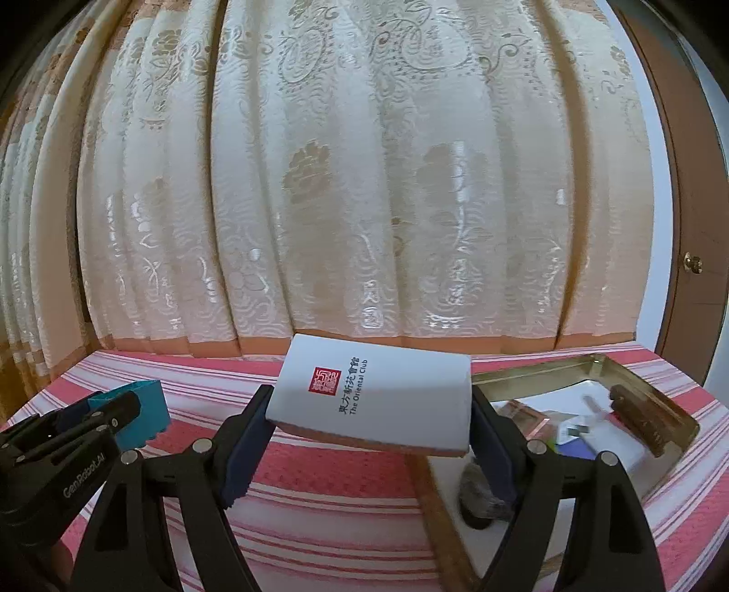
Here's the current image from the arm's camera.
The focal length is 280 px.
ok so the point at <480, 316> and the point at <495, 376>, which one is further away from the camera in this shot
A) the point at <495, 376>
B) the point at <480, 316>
B

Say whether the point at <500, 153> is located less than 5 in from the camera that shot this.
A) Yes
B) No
B

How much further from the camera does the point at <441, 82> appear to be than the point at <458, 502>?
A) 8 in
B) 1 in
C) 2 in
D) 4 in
D

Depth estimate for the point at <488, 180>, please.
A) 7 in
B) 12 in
B

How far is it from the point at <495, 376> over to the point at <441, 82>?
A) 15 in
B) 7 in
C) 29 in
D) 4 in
A

